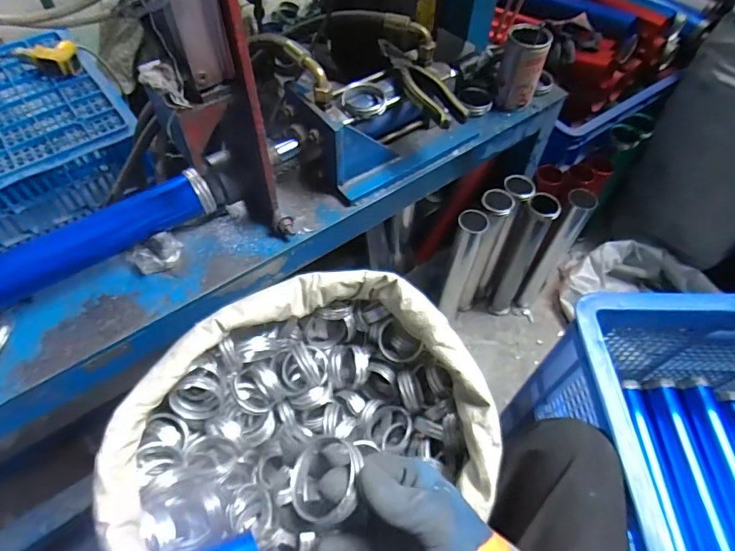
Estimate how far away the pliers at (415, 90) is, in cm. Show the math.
Edge pixels: (379, 43), (465, 120)
Actual size across the view ≈ 15.9 cm
Size in the image = √((465 − 379)² + (120 − 43)²) = 115 px
Focal length ≈ 460 px
Depth = focal length × actual size ÷ size in the image = 460 × 15.9 ÷ 115 = 63.6 cm
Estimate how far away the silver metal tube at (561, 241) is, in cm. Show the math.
Edge pixels: (588, 189), (525, 309)
Actual size across the view ≈ 29.8 cm
Size in the image = √((588 − 525)² + (309 − 189)²) = 136 px
Depth = focal length × actual size ÷ size in the image = 460 × 29.8 ÷ 136 = 100.8 cm
